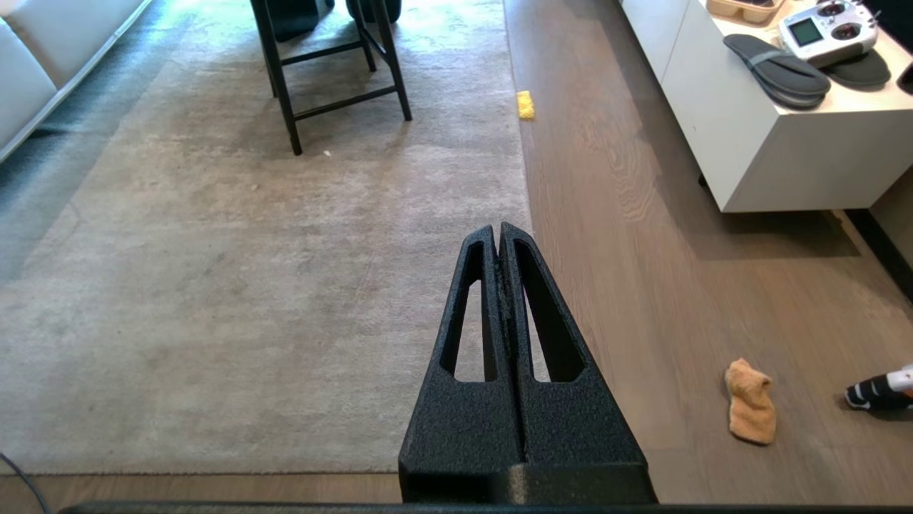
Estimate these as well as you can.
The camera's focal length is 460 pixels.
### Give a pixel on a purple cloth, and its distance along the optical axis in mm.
I can't find the purple cloth in this picture.

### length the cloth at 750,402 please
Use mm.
About 169 mm.

